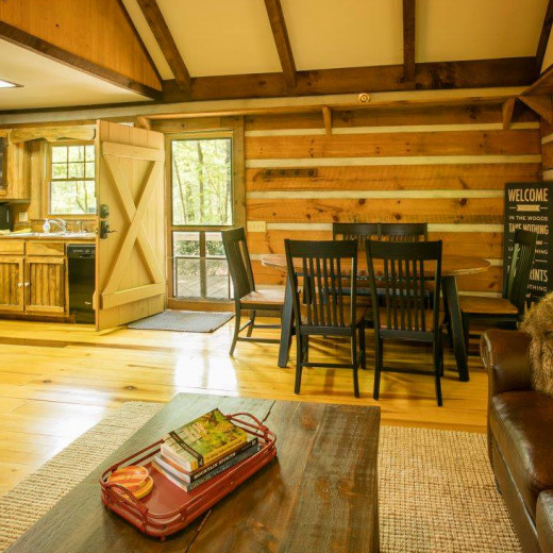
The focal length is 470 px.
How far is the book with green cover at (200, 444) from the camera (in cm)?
138.7
